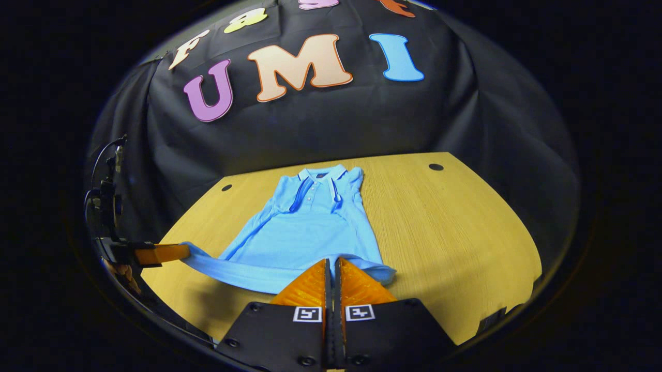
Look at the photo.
Q1. Are the camera and point 329,73 separated by more than 8.3in? True or false?
A1. true

Q2. Looking at this photo, what's the depth of point 391,284?
A2. 8.0in

Q3. ok so point 467,167 and point 455,194, which one is further away from the camera in this shot
A3. point 467,167

Q4. From where this photo was taken, how far away is point 295,249?
A4. 11.7in

